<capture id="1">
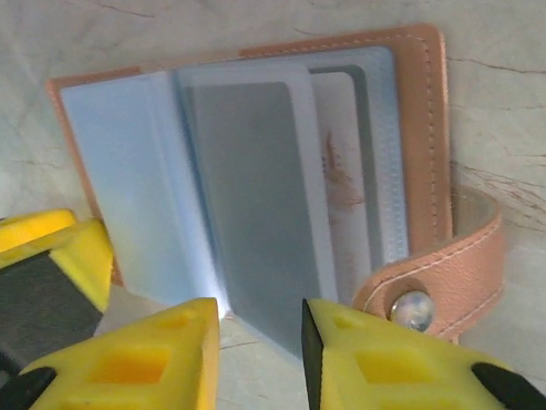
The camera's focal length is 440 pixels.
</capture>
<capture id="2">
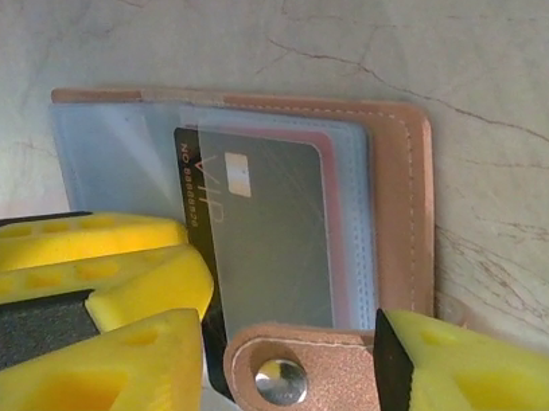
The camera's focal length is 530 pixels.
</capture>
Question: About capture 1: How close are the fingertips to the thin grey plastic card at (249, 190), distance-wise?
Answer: I'd put it at 0.045 metres.

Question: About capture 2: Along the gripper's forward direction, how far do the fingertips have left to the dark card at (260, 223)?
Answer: Around 0.041 metres to go.

